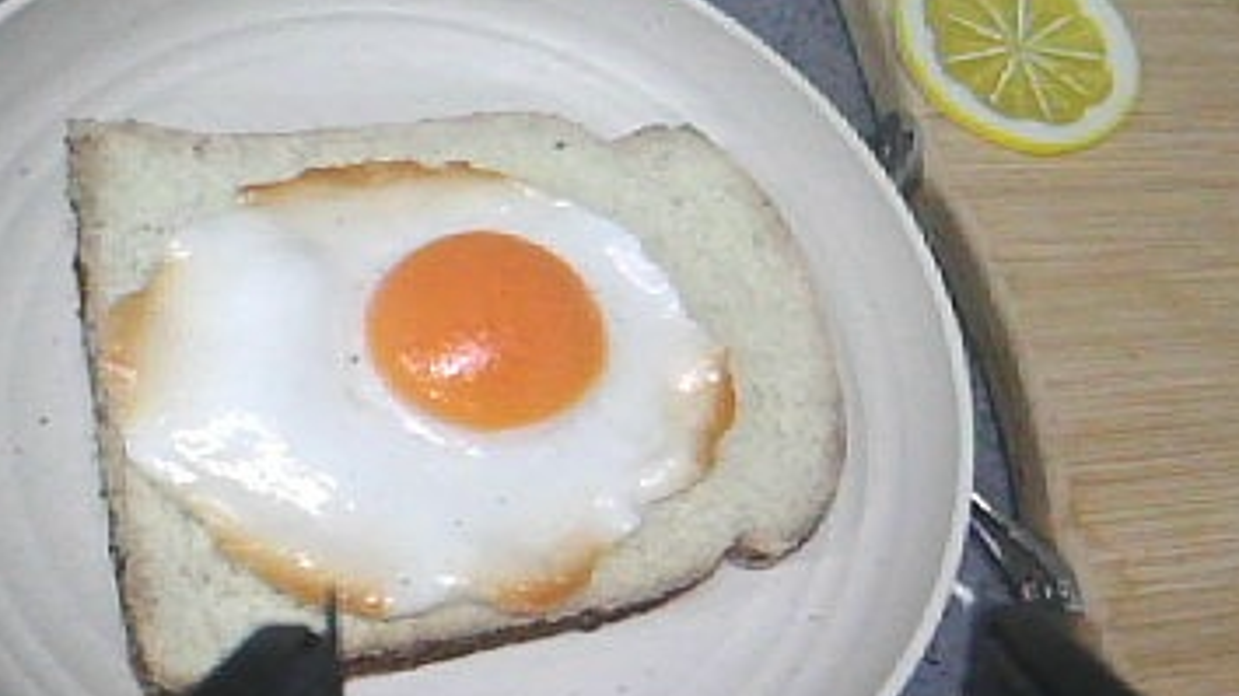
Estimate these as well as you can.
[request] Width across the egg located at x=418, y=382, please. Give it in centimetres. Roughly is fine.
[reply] ~9 cm
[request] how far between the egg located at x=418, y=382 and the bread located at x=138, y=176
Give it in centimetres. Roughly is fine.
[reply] ~6 cm
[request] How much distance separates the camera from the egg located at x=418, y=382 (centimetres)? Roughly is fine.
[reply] ~29 cm
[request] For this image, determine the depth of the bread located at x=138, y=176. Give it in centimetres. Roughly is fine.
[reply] ~30 cm
